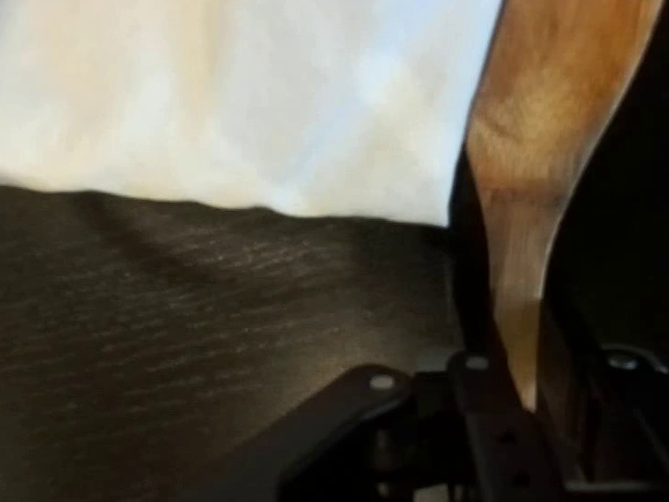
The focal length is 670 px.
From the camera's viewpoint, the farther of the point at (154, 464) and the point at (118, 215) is the point at (154, 464).
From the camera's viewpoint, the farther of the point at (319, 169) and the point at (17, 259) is the point at (17, 259).
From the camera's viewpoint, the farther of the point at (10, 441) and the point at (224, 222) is the point at (10, 441).
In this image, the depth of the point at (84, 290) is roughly 174mm.
